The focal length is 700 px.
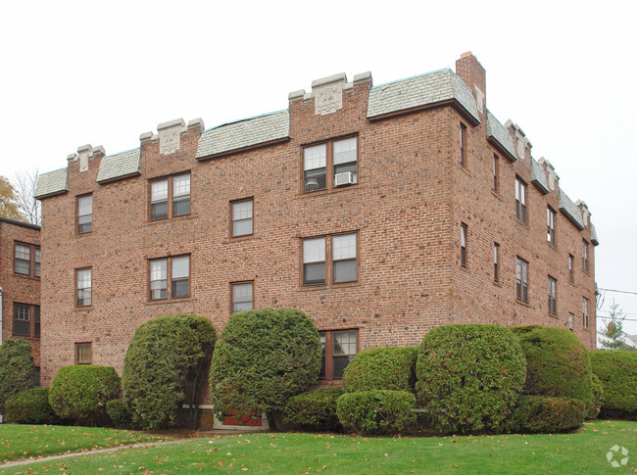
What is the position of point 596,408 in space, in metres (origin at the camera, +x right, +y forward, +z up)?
(8.32, 20.88, -5.13)

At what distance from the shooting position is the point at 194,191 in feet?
80.9

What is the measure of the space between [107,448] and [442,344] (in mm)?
8757

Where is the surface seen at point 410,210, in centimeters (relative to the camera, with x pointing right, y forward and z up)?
(263, 2003, 79)

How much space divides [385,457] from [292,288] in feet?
30.7

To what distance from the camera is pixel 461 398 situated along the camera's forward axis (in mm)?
16422

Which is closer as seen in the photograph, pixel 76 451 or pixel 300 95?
pixel 76 451

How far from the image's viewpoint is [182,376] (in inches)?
848

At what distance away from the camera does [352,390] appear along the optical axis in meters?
18.1

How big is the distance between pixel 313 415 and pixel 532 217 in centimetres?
1321

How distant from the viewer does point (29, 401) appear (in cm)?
2545

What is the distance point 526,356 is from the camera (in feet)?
58.7

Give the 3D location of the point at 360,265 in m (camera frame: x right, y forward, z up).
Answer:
(1.23, 20.64, -0.84)

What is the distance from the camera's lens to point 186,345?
70.9ft

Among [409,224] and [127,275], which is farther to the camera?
[127,275]

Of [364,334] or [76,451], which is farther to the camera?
[364,334]

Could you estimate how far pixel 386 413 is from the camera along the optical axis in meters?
16.8

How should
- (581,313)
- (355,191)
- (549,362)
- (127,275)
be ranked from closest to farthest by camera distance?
1. (549,362)
2. (355,191)
3. (127,275)
4. (581,313)

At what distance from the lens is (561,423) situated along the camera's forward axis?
1623cm

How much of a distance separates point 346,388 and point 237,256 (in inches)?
270

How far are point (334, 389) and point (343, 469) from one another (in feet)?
23.5

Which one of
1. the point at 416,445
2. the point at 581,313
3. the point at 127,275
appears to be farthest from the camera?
the point at 581,313

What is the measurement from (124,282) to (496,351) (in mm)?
14762
